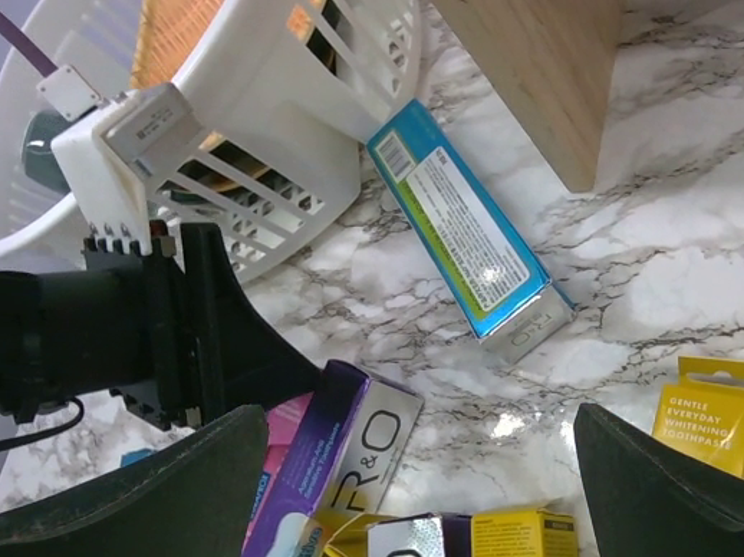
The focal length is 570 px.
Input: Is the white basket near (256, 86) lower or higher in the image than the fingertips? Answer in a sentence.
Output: In the image, the white basket near (256, 86) appears higher than the fingertips.
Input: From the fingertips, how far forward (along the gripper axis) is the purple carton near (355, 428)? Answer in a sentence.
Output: The axial distance from the jaws to the purple carton near (355, 428) is 8.3 centimetres.
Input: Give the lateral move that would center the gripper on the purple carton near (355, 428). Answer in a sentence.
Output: To line the gripper up with the purple carton near (355, 428), it needs to move 4.0 centimetres left.
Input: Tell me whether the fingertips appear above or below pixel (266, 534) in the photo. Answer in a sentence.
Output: The fingertips appear above pixel (266, 534) in the photo.
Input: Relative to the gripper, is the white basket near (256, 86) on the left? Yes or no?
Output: yes
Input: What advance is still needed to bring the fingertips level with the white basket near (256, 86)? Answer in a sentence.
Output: Along the tool axis, the white basket near (256, 86) sits beyond the tool tip by 23.6 centimetres.
